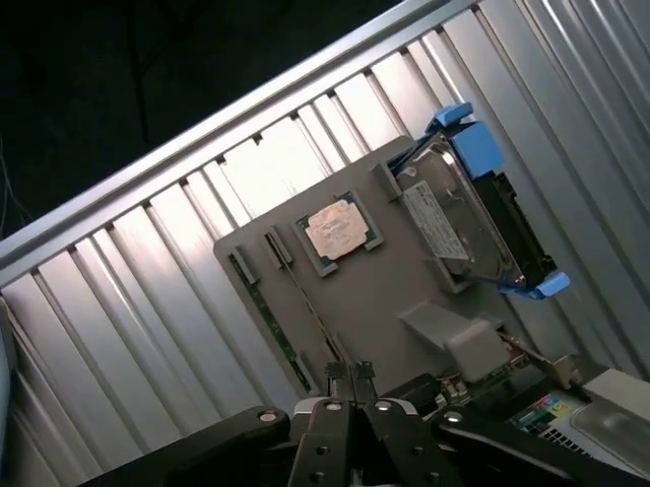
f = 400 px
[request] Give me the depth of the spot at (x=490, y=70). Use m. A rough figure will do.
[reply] Roughly 0.37 m from the viewpoint.
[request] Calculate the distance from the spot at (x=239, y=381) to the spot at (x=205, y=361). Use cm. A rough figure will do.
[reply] Roughly 4 cm.
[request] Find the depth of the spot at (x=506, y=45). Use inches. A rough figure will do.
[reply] 15 in, roughly.
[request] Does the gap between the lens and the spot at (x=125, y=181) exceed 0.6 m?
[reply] Nope.
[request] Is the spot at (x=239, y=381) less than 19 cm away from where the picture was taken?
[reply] Nope.
